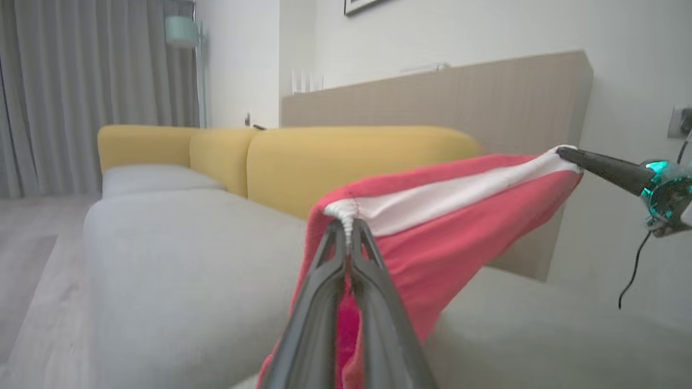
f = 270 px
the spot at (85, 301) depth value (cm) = 93.2
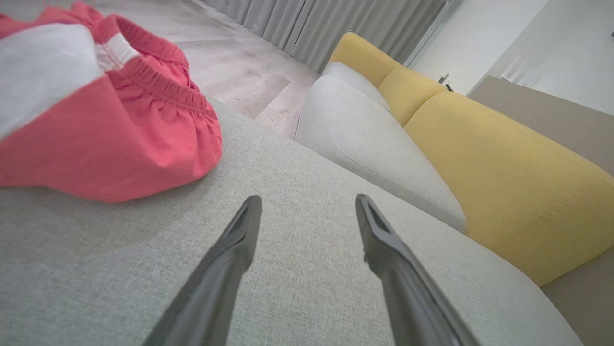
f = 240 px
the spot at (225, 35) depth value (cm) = 228.8
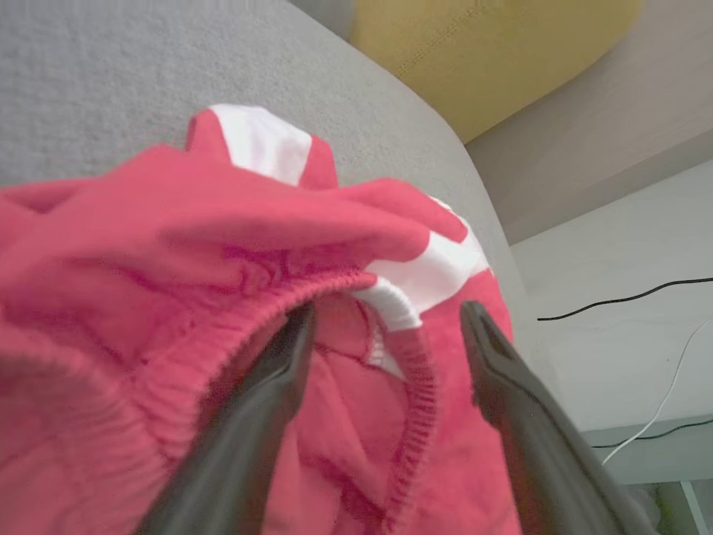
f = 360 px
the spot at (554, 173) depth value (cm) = 64.3
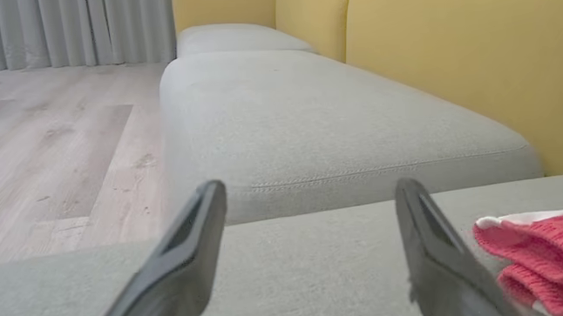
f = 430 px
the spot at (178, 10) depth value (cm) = 271.5
